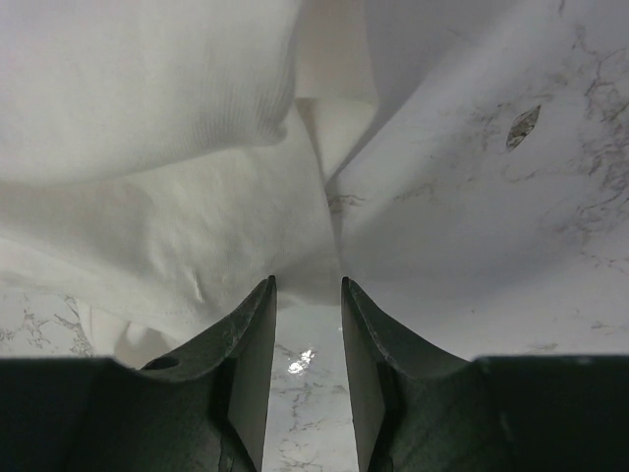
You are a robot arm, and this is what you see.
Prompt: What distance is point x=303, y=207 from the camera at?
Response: around 13.4 centimeters

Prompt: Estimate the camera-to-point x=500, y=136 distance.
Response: around 11.2 centimeters

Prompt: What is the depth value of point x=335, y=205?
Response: around 14.0 centimeters

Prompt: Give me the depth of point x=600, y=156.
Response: around 10.8 centimeters

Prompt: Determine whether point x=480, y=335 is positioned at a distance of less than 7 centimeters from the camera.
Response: no

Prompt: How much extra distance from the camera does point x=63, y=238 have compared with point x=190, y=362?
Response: around 5.1 centimeters

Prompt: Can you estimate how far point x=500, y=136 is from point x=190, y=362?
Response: around 10.3 centimeters

